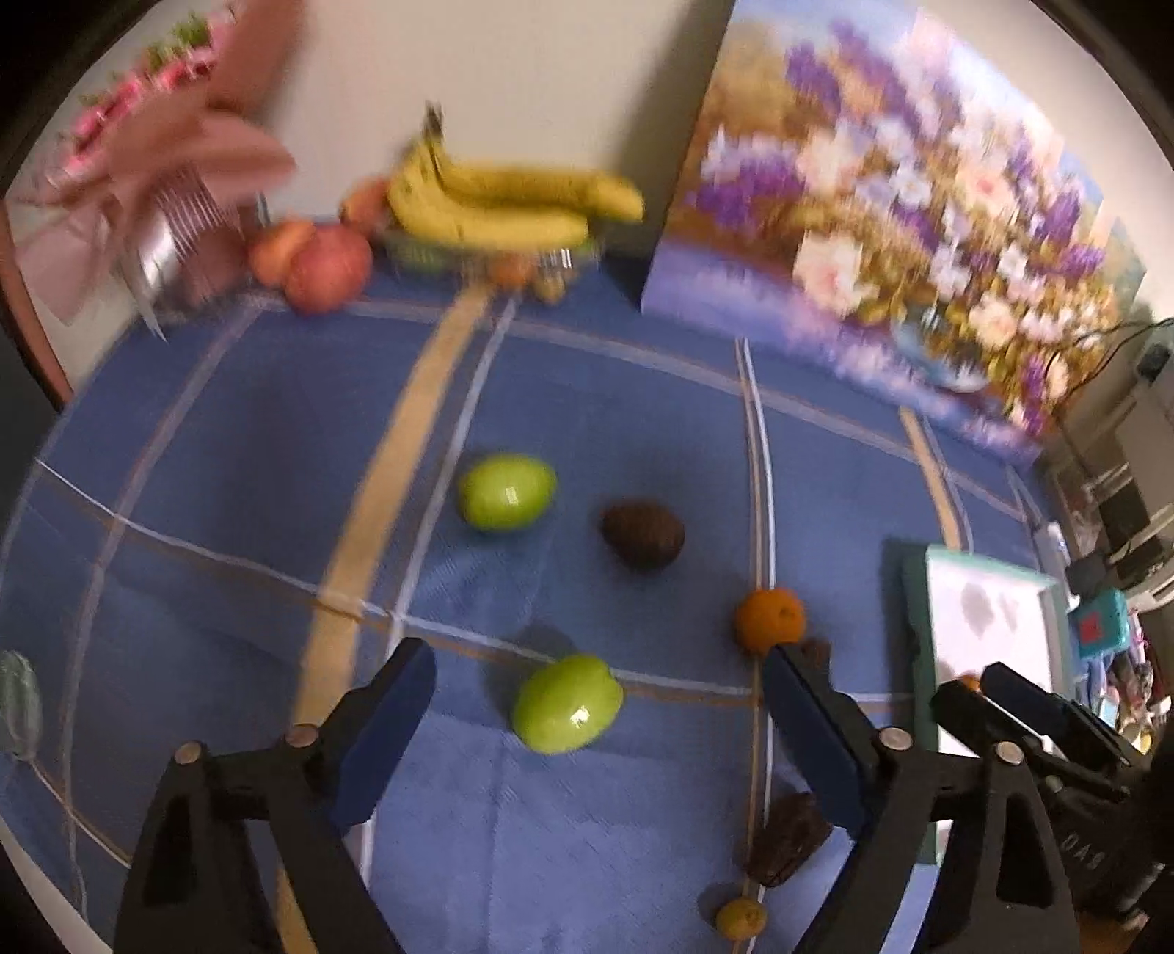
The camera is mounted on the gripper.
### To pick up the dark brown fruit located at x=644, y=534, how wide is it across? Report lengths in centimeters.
About 4 centimeters across.

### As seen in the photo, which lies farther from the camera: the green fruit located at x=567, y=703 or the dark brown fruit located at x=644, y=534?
The farther one is the dark brown fruit.

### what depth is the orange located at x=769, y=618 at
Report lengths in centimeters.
Roughly 22 centimeters.

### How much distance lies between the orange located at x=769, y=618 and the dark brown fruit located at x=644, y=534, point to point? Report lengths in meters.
Approximately 0.08 meters.

